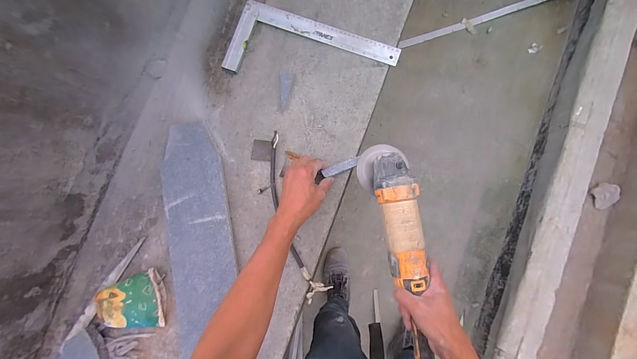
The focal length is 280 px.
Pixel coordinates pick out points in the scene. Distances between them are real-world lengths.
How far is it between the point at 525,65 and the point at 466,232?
2.860 ft

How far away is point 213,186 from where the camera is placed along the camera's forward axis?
22.93 inches

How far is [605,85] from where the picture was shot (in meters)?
1.108

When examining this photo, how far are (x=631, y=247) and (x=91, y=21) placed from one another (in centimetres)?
186.5

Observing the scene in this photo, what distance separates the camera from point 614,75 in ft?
3.654

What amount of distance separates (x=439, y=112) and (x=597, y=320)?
1104 millimetres

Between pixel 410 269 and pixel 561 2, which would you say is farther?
pixel 561 2

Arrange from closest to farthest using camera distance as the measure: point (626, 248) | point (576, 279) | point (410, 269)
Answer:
point (410, 269)
point (626, 248)
point (576, 279)

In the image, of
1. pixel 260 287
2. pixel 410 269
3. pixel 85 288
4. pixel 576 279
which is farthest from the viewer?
pixel 576 279

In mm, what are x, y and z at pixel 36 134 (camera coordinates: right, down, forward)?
(-433, -69, 431)

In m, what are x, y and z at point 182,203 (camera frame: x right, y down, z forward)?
(-0.279, 0.050, 0.577)

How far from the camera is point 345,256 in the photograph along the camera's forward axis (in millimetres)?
1272

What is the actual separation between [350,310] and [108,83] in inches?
48.30

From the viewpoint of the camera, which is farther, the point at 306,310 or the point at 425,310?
the point at 306,310

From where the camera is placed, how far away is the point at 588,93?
1110 mm

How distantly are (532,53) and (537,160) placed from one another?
1.829ft

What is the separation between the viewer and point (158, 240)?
60.3 centimetres

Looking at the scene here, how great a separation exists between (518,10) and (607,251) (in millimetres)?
1208

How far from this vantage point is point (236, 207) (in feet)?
1.963

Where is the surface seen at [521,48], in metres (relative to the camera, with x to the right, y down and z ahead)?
(1.002, -0.644, 1.388)

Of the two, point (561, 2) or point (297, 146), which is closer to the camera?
point (297, 146)

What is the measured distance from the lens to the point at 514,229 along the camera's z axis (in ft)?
4.057

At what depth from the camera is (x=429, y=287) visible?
465 millimetres
